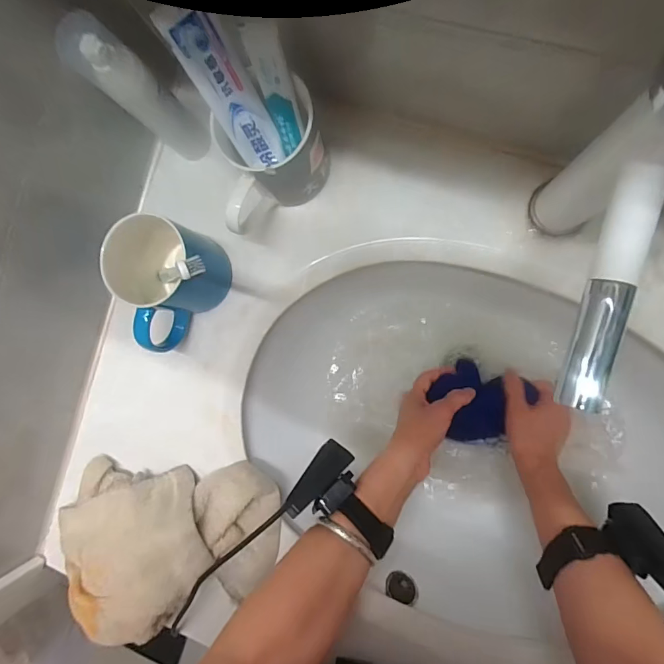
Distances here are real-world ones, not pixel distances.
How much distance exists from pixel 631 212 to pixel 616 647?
294mm

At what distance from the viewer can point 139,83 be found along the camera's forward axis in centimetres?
32.3

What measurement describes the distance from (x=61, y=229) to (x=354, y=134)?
293 mm

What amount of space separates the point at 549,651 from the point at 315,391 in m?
0.350

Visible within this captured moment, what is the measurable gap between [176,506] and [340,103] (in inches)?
16.81

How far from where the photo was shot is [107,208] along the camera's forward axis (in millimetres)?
418

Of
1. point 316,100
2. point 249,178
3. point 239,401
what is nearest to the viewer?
point 249,178

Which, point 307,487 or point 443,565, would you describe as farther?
point 443,565

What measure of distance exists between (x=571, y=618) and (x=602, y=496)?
8.30 inches

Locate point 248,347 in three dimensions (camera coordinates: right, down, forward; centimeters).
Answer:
(-8.9, 1.7, 43.2)

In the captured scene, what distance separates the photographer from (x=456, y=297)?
51.8 cm

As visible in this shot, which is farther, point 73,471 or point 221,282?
point 73,471

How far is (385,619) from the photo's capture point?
41.4 cm

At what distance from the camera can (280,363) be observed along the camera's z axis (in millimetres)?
480

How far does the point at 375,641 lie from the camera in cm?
40.3

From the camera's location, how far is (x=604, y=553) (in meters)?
0.340

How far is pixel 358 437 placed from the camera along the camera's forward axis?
0.537 m

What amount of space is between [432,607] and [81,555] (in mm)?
359

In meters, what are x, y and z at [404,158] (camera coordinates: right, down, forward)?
(0.075, -0.180, 0.427)

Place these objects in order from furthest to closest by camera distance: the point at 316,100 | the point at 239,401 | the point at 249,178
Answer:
the point at 239,401, the point at 316,100, the point at 249,178

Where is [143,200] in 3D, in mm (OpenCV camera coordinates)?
(-206, -144, 447)

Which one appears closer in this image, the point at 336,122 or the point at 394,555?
the point at 336,122

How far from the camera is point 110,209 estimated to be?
42.2 cm
